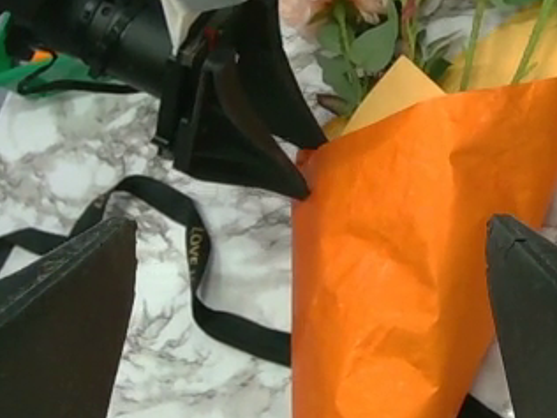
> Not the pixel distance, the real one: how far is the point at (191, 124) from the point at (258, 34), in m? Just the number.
0.068
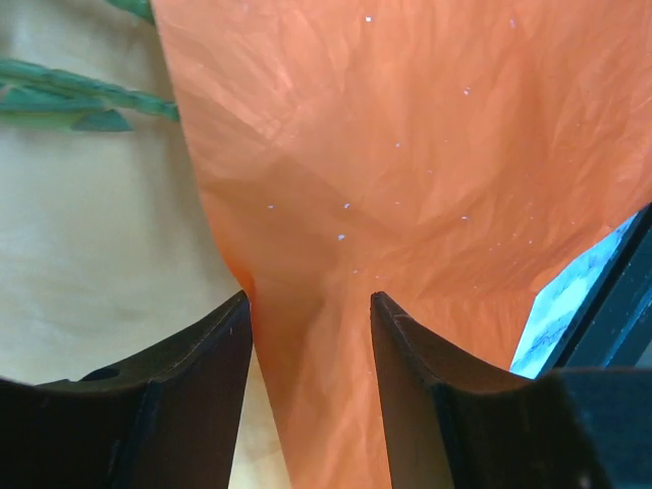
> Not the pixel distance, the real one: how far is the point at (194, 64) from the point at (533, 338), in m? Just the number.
0.300
